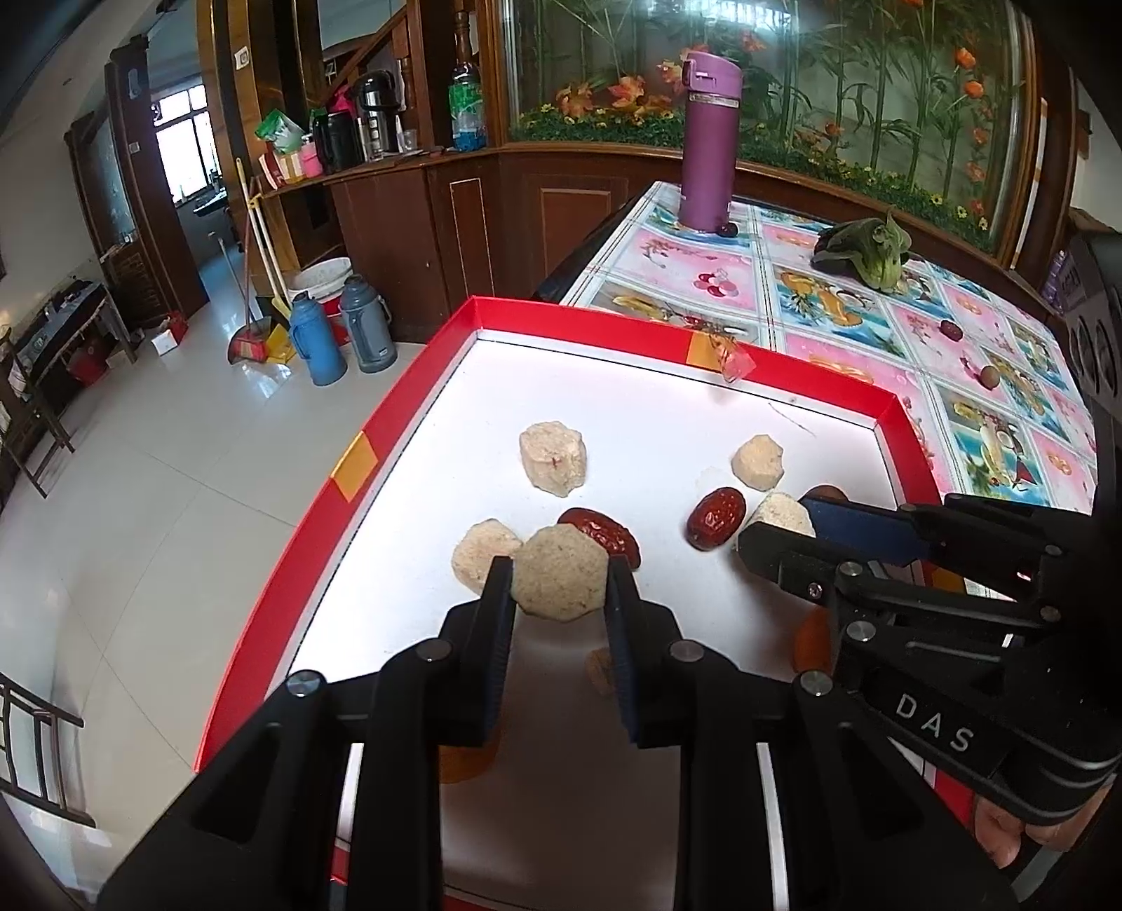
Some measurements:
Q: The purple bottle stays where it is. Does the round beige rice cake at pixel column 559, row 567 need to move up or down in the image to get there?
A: up
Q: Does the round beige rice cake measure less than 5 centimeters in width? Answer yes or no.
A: yes
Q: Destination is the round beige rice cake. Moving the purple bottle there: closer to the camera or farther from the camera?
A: closer
